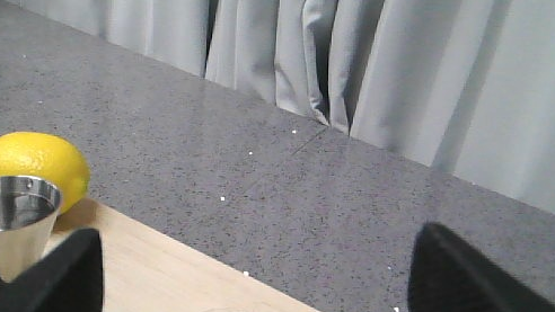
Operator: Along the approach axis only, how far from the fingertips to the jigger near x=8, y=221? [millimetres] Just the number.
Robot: 143
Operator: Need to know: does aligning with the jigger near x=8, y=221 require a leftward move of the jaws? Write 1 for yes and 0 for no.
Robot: 1
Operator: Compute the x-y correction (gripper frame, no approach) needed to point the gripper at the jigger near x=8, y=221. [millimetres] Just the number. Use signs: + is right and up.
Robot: -126, -76
